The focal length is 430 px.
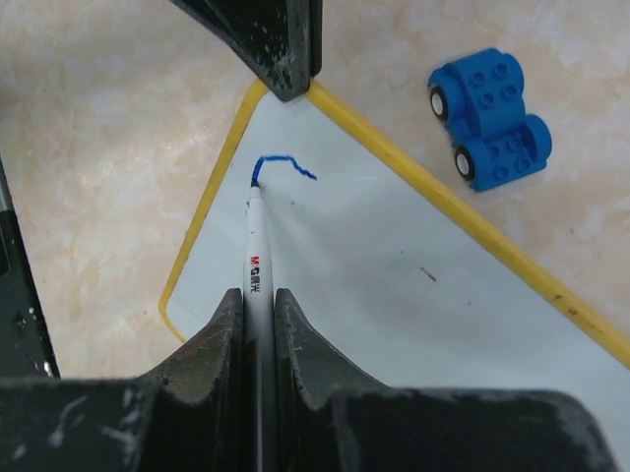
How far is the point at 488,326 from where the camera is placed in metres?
0.16

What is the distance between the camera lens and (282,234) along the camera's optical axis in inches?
7.44

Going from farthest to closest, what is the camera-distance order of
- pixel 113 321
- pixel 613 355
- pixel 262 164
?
pixel 113 321, pixel 262 164, pixel 613 355

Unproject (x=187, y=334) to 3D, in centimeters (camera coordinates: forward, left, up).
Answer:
(28.1, 8.7, -6.7)

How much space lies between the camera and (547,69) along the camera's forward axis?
0.34m

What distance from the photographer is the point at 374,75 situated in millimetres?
335

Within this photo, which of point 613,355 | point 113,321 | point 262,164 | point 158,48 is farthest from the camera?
point 158,48

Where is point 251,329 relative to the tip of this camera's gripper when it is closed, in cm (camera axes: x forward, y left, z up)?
(-4.8, -0.3, -0.1)

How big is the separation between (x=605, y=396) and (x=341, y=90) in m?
0.26

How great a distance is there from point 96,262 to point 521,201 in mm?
325

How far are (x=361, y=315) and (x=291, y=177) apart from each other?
0.228ft

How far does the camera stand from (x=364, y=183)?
0.15 meters

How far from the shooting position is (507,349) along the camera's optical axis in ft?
0.53

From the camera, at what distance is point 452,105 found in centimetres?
30.7

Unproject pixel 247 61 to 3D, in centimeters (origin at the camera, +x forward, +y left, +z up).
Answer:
(14.1, 2.3, 5.9)

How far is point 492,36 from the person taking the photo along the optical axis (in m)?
0.34

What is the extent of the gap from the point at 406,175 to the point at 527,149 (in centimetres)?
21.3

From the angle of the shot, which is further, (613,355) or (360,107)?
(360,107)

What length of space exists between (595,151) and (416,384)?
9.80 inches

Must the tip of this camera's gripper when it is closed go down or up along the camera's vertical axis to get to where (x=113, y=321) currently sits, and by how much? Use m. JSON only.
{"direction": "down", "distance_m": 0.044}

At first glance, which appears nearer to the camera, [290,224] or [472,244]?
[472,244]

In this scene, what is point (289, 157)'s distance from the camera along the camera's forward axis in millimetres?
164

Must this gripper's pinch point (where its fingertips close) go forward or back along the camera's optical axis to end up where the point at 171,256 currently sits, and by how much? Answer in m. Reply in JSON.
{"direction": "forward", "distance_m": 0.170}

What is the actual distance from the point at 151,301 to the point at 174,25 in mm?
222

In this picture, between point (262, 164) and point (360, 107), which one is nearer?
point (262, 164)

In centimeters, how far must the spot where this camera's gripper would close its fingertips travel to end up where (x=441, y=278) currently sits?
6.4

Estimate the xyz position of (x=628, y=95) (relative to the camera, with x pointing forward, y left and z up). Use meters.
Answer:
(0.340, -0.234, 0.105)
